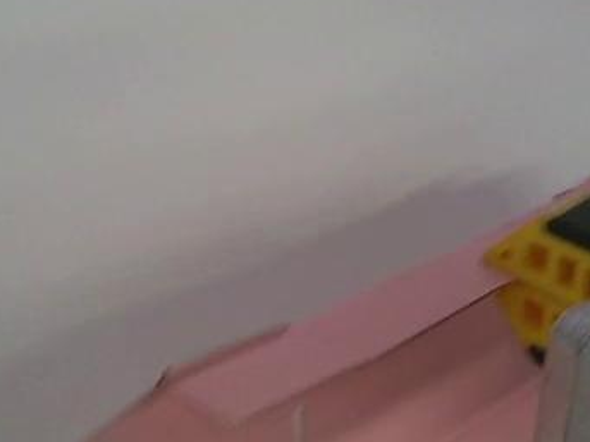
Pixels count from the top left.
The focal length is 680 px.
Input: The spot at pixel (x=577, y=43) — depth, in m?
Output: Depth: 0.543 metres.
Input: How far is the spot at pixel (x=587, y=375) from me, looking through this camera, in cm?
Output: Estimated at 14.5 centimetres.
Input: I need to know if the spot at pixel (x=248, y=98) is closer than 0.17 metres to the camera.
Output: no
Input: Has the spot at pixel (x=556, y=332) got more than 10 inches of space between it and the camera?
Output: no
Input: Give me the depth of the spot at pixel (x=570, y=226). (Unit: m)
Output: Its depth is about 0.221 metres.
